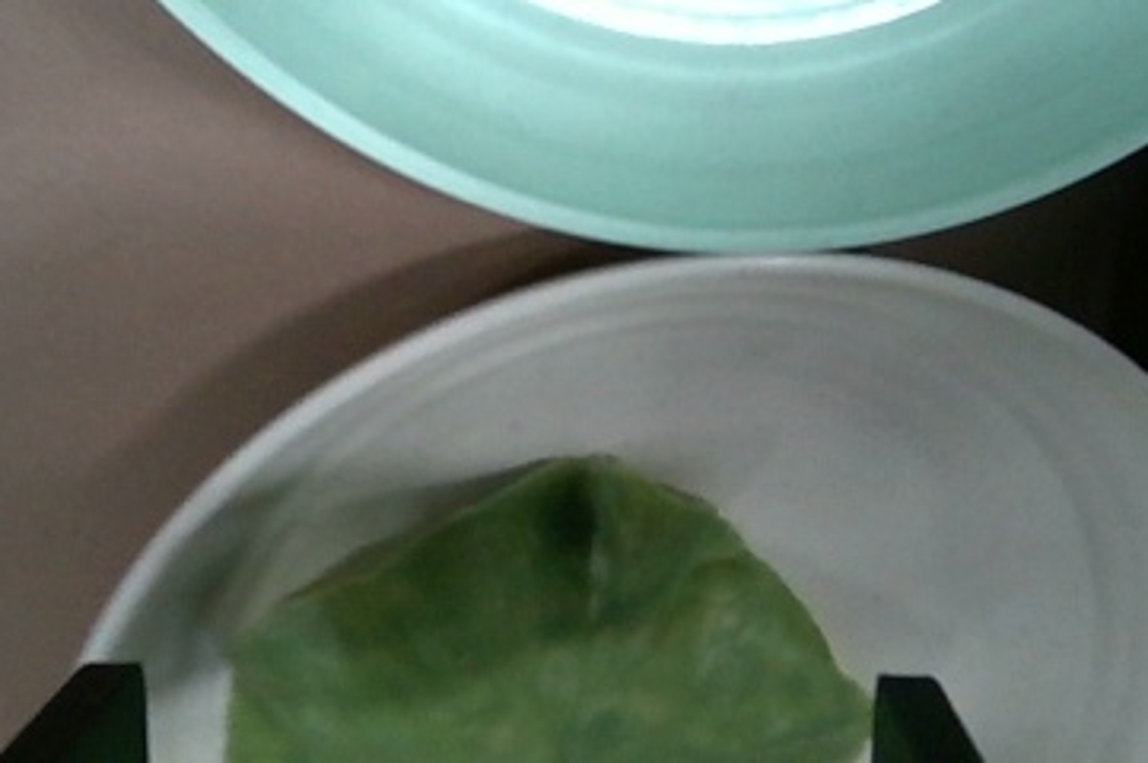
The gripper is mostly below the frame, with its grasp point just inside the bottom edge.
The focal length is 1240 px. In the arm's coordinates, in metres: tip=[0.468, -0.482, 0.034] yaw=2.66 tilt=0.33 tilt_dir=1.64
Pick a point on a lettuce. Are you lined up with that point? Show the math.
Lettuce: at (548, 735)
Spot straight below the gripper: (489, 608)
Offset right in the picture: about 0.009 m
Offset up in the picture: about -0.026 m
Picture right, in the arm's axes = (cos(yaw), sin(yaw)) = (cos(2.66), sin(2.66)) = (-0.886, 0.463)
Picture up, in the arm's axes = (-sin(yaw), cos(yaw)) = (-0.463, -0.886)
Move = offset right * picture right + offset up * picture up = 0.009 * (-0.886, 0.463) + (-0.026) * (-0.463, -0.886) = (0.004, 0.027) m
Target = tip + move = (0.468, -0.482) + (0.004, 0.027) = (0.472, -0.455) m
Distance to move = sqrt(0.004^2 + 0.027^2) = 0.027 m
Lined up (within 0.02 m)? 0.027 >= 0.02, so no
